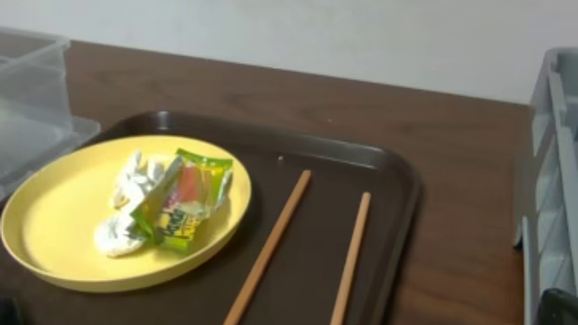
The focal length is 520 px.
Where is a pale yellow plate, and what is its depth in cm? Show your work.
Position in the image: (58, 206)
Opposite edges: (1, 239), (250, 189)
Apparent span = sqrt((250 - 1)^2 + (239 - 189)^2) = 254 px
Physical span ≈ 18.1 cm
Depth = focal length * physical span / apparent span = 520 * 18.1 / 254 = 37.1 cm
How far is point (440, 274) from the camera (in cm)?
34.4
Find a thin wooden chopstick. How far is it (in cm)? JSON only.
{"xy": [260, 265], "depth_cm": 34.8}
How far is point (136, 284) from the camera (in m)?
0.327
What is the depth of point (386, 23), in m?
0.590
